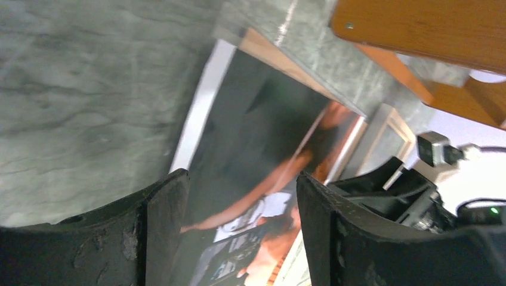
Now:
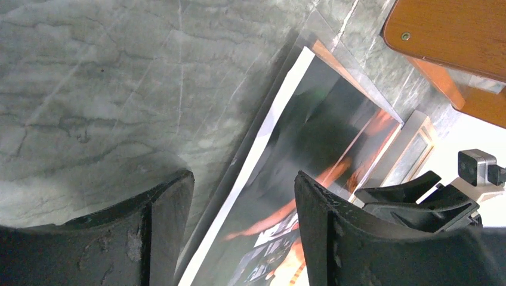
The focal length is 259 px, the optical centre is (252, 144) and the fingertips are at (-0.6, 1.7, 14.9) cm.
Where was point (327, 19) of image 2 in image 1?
[271, 9]
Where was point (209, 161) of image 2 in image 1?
[169, 137]
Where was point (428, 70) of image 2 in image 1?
[380, 59]
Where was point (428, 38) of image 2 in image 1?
[366, 26]
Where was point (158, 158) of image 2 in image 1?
[117, 130]
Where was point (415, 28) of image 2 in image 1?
[357, 18]
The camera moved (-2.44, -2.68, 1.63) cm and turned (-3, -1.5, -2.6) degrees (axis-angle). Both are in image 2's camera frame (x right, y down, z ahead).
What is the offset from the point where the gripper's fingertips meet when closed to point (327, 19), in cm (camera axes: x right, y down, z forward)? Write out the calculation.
Match in image 1: (271, 9)
Lens distortion: small
With the camera's turn undone = (271, 9) rotated by (3, 1.5, 2.6) degrees = (285, -8)
Disparity in x = 285 - 327 = -42 px
Pixels from centre = 285 - 252 = 33 px
Depth = (focal length * move right - pixels from centre * move ahead) / disparity = (259 * (-2.44) - 33 * 1.63) / (-42) = (-631.96 - 53.79) / (-42) = -685.75 / (-42) = 16.3 cm
Right of the camera ≈ 4.8 cm
Down from the camera ≈ -8.0 cm
From the fingertips = (right, down, depth) - fingertips = (4.8, -8.0, 16.3) - (-0.6, 1.7, 14.9) = (5.4, -9.7, 1.4) cm
If I closed now, would that point be between the fingertips? no
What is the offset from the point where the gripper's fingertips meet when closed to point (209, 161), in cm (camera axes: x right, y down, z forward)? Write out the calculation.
Match in image 1: (169, 137)
Lens distortion: small
With the camera's turn undone = (169, 137) rotated by (3, 1.5, 2.6) degrees = (177, 120)
Disparity in y = 120 - 161 = -41 px
Pixels from centre = 120 - 144 = -24 px
Depth = (focal length * move down - pixels from centre * move ahead) / disparity = (259 * (-2.68) - (-24) * 1.63) / (-41) = (-694.12 - (-39.12)) / (-41) = -655 / (-41) = 16.0 cm
Right of the camera = (x - centre x) * depth / focal length = (209 - 252) * 16.0 / 259 = -2.7 cm
Down from the camera = (y - centre y) * depth / focal length = (161 - 144) * 16.0 / 259 = 1.1 cm
From the fingertips = (right, down, depth) - fingertips = (-2.7, 1.1, 16.0) - (-0.6, 1.7, 14.9) = (-2.1, -0.6, 1.1) cm
If I closed now, would that point be between the fingertips? maybe
